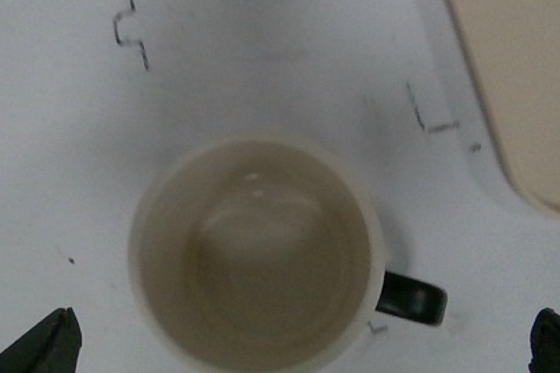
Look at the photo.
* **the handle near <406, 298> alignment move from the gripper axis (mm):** right 54, down 70
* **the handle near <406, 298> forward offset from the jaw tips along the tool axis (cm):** 8.5
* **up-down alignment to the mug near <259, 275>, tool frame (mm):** down 107
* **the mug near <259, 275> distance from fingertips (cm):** 18.2
